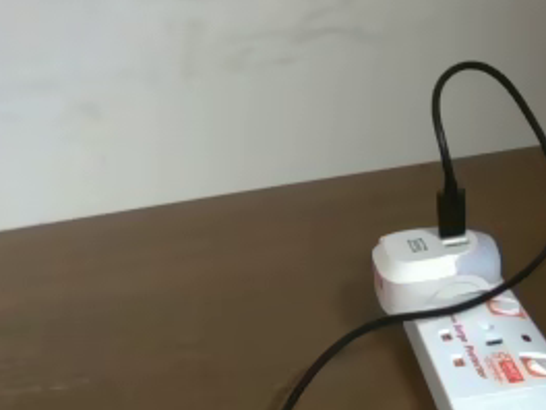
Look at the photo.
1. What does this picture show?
A white adapter with a black cable plugged into it sits on a white power strip, on a brown surface in front of a pale wall.
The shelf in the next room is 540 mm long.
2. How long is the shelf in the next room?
540 mm
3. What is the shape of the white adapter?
It is a boxy block with rounded corners.
4. Need to know how much deeper the spot at pixel (263,1) is than the white adapter seen at (418,264). I need it in cm.
20.2 cm
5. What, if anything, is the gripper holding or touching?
No gripper is visible in the photo, so nothing can be seen being held or touched.
